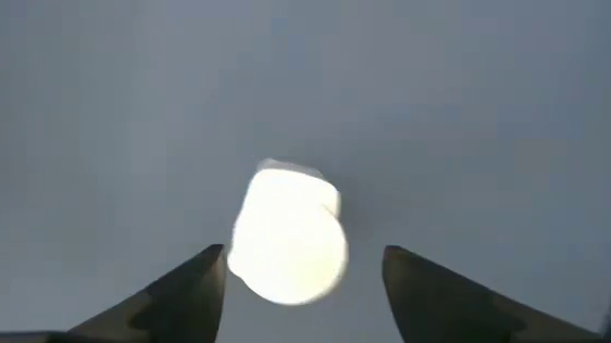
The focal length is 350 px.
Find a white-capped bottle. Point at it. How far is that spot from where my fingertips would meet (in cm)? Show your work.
Where the fingertips would meet: at (306, 260), depth ≈ 11.0 cm
White-capped bottle: at (289, 233), depth ≈ 11.9 cm
Ahead = object depth − fingertip depth = 11.9 − 11.0 = 0.9 cm
Right of the fingertips ≈ -0.5 cm
Down from the fingertips ≈ -0.7 cm
Distance = √(ahead² + right² + down²) = √(0.9² + (-0.5)² + (-0.7)²) = 1.2 cm
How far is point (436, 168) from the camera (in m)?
0.203
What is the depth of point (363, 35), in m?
0.187
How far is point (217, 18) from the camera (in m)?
0.184
